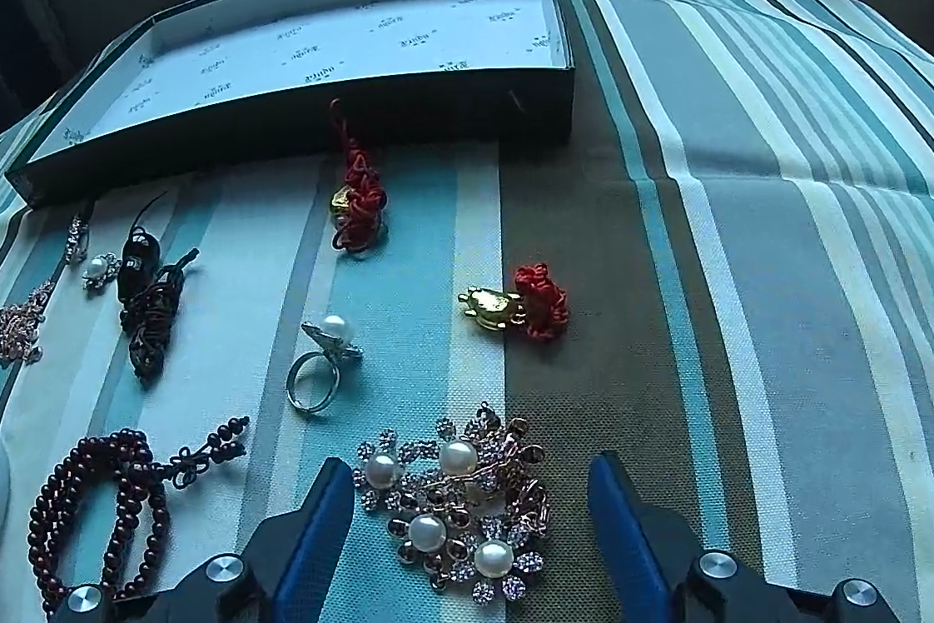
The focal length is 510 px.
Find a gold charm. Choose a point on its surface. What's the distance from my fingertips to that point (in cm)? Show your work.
Where the fingertips would meet: at (476, 481), depth ≈ 12.9 cm
Gold charm: at (490, 311), depth ≈ 15.1 cm
Forward = object depth − fingertip depth = 15.1 − 12.9 = 2.2 cm
Right of the fingertips ≈ 0.4 cm
Down from the fingertips ≈ -4.5 cm
Total distance = √(forward² + right² + down²) = √(2.2² + 0.4² + (-4.5)²) = 5.0 cm
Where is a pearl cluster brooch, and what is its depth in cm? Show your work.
Pixel: (467, 513)
Edge pixels: (388, 532), (546, 489)
Size in pixels = √((546 − 388)² + (532 − 489)²) = 164 px
Actual size ≈ 4.2 cm
Depth = focal length × actual size / size in pixels = 510 × 4.2 / 164 = 13.1 cm
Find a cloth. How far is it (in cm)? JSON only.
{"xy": [847, 336], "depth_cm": 13.9}
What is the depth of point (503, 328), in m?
0.153
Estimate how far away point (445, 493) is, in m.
0.120
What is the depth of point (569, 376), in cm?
14.4
